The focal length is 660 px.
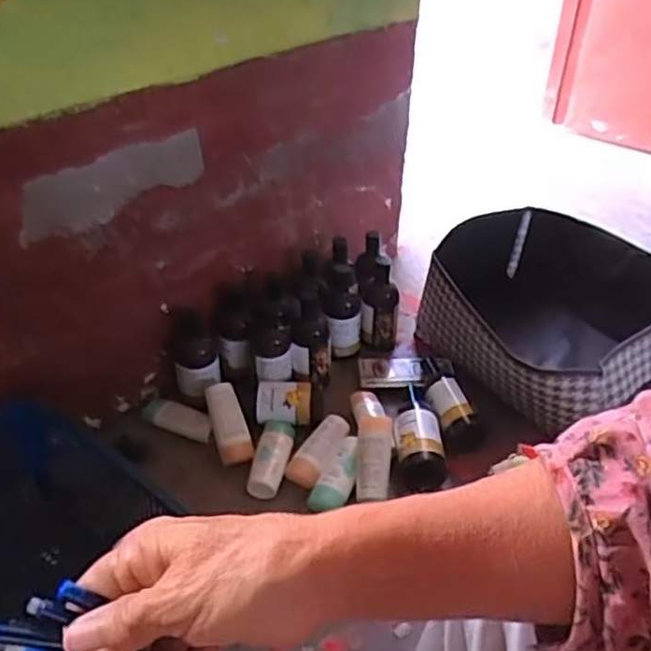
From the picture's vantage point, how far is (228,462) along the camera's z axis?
979 millimetres

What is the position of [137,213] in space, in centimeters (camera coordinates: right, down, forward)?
(-24.3, -14.6, 86.8)

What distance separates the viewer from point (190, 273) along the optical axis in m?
0.996

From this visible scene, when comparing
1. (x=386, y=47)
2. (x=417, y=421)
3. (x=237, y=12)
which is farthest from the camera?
(x=386, y=47)

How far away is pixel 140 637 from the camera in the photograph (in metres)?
0.282

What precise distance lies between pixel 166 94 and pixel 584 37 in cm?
187.8

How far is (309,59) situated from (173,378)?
54.6cm

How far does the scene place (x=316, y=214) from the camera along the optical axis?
3.823 ft

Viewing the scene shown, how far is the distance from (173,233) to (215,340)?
7.38 inches

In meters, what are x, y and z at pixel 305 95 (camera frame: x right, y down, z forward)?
(-0.032, -0.375, 1.065)

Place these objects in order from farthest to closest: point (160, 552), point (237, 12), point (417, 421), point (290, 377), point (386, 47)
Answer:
point (386, 47), point (290, 377), point (417, 421), point (237, 12), point (160, 552)

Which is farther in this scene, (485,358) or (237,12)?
(485,358)

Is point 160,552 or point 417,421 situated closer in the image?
point 160,552

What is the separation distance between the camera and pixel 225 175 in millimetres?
969

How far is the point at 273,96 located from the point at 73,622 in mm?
855

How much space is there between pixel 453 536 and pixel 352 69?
3.180 feet

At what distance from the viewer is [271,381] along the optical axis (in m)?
1.041

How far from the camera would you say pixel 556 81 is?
2.247 m

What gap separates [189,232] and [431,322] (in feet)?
1.486

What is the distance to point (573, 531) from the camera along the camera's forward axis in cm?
30.6

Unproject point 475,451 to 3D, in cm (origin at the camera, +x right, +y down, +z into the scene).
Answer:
(23.0, 19.2, 101.4)

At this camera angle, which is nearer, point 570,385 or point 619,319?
point 570,385

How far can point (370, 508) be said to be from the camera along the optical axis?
0.995 ft
